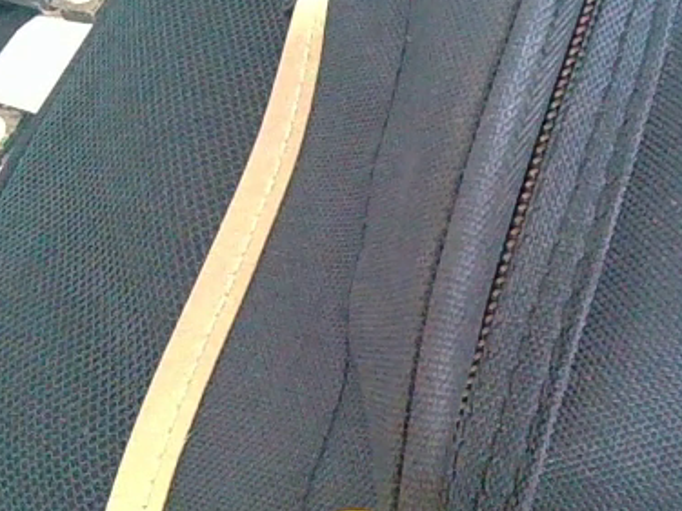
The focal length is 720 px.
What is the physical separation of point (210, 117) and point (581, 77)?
0.075m

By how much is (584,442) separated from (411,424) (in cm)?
2.4

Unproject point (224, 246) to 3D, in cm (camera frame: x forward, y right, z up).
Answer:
(12.7, -2.0, 0.1)

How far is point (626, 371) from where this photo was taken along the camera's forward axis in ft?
0.282

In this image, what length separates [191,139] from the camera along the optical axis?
0.451 feet

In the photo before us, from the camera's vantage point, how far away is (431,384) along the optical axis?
0.078 metres

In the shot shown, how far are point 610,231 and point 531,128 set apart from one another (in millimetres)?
16

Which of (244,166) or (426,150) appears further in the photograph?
(244,166)

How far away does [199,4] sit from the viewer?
148mm

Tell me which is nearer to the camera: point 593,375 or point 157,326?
point 593,375

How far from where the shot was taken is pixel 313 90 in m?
0.128

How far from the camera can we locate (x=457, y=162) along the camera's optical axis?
8.4cm

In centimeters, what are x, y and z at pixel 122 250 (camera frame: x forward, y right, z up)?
(13.4, -3.9, 0.1)

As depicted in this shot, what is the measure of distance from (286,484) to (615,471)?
50 millimetres

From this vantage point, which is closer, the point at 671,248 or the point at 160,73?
the point at 671,248

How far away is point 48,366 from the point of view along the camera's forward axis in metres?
0.130

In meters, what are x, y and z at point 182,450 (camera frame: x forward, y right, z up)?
(0.116, -0.025, -0.031)

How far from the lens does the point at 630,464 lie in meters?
0.083

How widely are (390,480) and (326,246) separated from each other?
49 mm

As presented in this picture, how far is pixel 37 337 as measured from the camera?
0.435 feet

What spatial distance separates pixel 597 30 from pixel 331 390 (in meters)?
0.064
